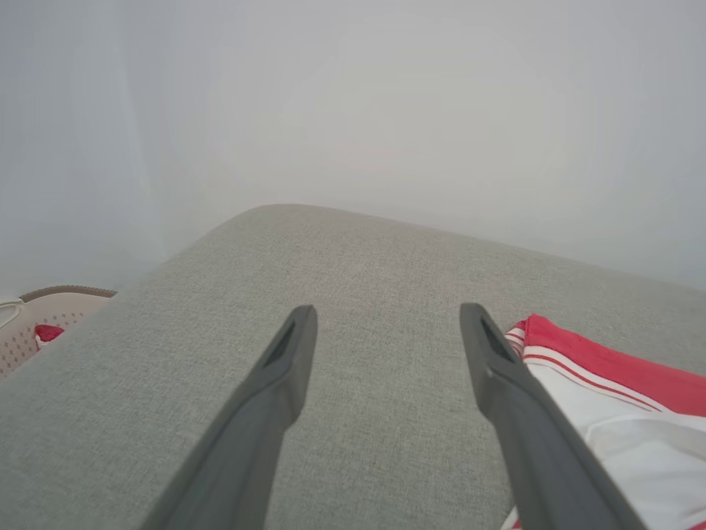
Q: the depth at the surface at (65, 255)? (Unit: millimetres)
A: around 732 millimetres
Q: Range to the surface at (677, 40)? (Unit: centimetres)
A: around 42.2 centimetres
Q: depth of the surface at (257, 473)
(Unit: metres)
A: around 0.066 metres
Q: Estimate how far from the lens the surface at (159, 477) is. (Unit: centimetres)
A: around 20.8 centimetres
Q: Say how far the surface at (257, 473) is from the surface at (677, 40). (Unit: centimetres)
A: around 67.1 centimetres
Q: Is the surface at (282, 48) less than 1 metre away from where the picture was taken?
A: yes
